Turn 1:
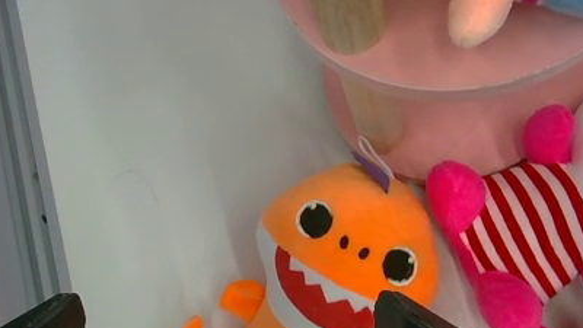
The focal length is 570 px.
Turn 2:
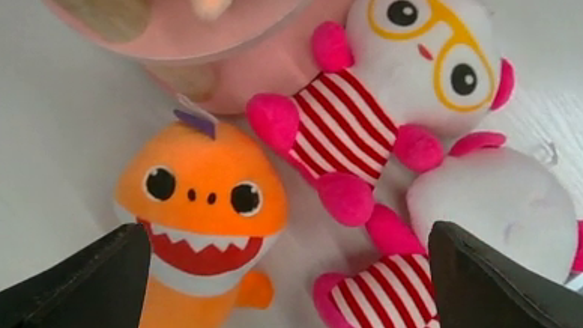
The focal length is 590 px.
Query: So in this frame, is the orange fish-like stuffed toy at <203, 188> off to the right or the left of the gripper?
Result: left
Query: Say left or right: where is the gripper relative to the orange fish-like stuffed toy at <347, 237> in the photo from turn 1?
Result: left
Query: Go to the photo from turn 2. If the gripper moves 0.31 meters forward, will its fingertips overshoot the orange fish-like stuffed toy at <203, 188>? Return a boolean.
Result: true
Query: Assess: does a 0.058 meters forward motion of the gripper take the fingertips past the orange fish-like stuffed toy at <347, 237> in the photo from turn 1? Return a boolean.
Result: false
